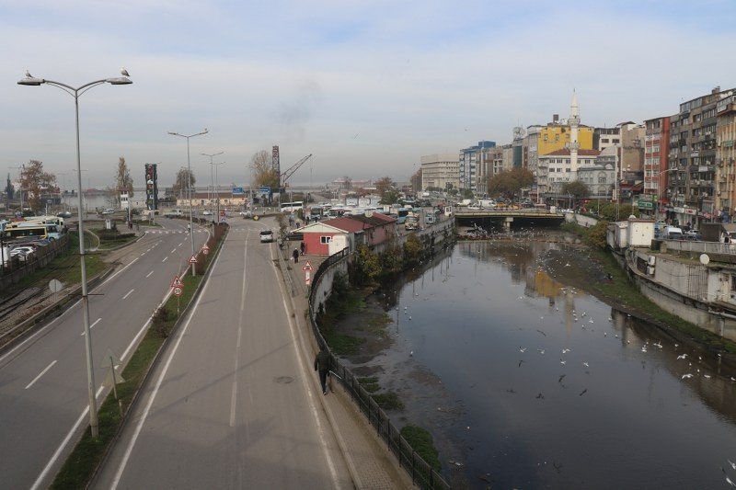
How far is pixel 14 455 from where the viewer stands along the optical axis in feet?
45.6

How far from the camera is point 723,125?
6397cm

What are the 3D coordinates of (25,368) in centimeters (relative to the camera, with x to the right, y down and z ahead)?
(-1168, 420, 2069)

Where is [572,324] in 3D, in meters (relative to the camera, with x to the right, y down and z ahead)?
(12.48, 4.88, 37.03)

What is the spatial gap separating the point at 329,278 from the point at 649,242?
28.7m

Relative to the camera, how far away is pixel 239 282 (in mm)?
37219

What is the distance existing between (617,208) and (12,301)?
63.5 meters

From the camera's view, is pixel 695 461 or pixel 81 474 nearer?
pixel 81 474

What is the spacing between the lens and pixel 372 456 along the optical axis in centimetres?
1366

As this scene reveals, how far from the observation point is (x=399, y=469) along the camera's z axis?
12.6 m

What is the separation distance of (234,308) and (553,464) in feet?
56.2

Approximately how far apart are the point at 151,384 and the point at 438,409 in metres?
10.3

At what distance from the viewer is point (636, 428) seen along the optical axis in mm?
21797

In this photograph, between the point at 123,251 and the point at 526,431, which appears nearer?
the point at 526,431

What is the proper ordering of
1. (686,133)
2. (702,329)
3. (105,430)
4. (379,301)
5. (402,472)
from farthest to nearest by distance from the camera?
(686,133), (379,301), (702,329), (105,430), (402,472)

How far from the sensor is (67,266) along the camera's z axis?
46.6m

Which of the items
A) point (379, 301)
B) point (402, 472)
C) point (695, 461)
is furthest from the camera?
point (379, 301)

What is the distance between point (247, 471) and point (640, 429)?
1519 centimetres

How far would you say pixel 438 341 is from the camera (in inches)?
1308

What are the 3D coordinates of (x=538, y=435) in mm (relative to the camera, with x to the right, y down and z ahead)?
(5872, 6552, 20891)

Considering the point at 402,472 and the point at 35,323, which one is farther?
the point at 35,323

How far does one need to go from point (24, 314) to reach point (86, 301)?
56.3 ft

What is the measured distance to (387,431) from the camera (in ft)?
45.4
